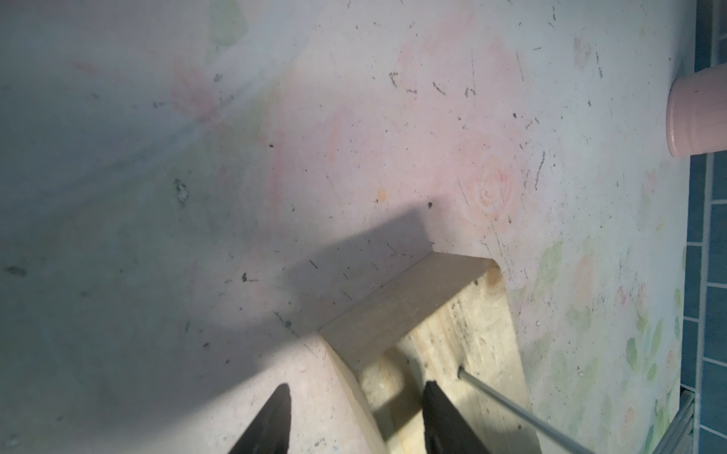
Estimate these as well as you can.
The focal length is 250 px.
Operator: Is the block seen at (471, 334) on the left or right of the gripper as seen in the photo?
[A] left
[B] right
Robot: [B]
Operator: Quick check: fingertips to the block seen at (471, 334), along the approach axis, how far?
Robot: 1.5 centimeters.
